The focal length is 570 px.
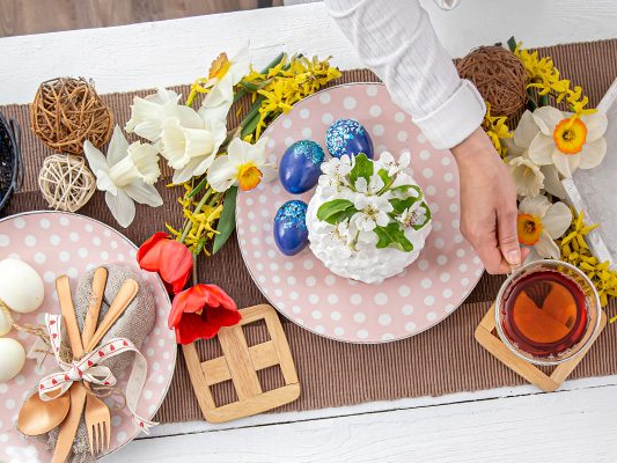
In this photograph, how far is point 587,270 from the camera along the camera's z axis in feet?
2.39

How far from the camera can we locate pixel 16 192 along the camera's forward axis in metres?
0.79

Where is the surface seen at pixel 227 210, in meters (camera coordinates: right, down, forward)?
(-0.11, -0.03, 0.75)

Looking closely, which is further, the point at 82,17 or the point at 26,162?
the point at 82,17

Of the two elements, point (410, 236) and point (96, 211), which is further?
point (96, 211)

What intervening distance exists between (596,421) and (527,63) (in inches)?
19.3

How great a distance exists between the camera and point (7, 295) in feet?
2.40

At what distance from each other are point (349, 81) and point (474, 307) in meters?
0.35

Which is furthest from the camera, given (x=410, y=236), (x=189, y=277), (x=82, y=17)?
(x=82, y=17)

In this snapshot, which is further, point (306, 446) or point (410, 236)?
point (306, 446)

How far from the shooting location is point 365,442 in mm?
793

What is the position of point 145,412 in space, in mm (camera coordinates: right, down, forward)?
(-214, 238, 750)

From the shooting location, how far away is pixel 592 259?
73 cm

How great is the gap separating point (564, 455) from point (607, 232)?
31 cm

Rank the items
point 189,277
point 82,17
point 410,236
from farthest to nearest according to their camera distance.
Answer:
point 82,17 > point 189,277 > point 410,236

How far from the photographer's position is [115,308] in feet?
2.39

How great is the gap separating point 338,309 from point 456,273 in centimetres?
16

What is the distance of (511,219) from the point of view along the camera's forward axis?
608 mm

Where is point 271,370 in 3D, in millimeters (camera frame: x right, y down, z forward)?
(-50, 190, 779)

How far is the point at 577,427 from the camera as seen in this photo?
0.79 metres

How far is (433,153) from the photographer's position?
0.73 meters

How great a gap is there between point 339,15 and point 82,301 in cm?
48

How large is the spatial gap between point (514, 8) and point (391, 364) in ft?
1.70
